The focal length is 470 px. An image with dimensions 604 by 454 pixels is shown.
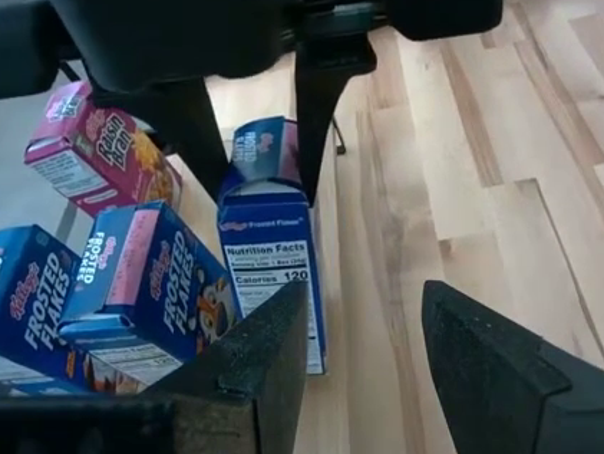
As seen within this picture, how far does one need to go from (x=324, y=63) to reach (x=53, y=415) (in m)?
0.149

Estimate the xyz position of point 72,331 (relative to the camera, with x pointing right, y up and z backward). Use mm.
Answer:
(-102, -46, -213)

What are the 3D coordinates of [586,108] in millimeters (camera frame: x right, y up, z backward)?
(250, 104, -392)

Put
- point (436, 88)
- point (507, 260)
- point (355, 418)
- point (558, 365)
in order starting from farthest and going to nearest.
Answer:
point (436, 88)
point (507, 260)
point (355, 418)
point (558, 365)

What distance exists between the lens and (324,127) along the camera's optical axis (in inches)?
7.25

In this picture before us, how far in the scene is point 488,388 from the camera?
0.233 feet

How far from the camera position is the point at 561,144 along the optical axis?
0.379 metres

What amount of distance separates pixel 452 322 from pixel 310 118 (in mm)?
117

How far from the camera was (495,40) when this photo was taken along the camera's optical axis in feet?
1.573

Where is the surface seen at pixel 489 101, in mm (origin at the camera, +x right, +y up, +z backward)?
(181, 120, -434)

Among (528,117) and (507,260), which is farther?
(528,117)

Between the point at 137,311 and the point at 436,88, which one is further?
the point at 436,88

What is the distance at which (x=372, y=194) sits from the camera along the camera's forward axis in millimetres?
416

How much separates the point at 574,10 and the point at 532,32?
50mm

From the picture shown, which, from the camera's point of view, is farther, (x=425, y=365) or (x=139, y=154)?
(x=139, y=154)

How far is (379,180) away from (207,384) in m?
0.376

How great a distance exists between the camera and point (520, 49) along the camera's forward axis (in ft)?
1.510

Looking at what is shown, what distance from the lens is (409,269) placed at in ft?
1.182

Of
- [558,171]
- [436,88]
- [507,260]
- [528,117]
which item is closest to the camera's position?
[507,260]

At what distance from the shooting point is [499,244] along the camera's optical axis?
1.138ft

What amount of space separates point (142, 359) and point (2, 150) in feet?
8.946

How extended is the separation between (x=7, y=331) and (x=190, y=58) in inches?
8.06

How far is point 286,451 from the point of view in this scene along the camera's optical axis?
0.271 ft
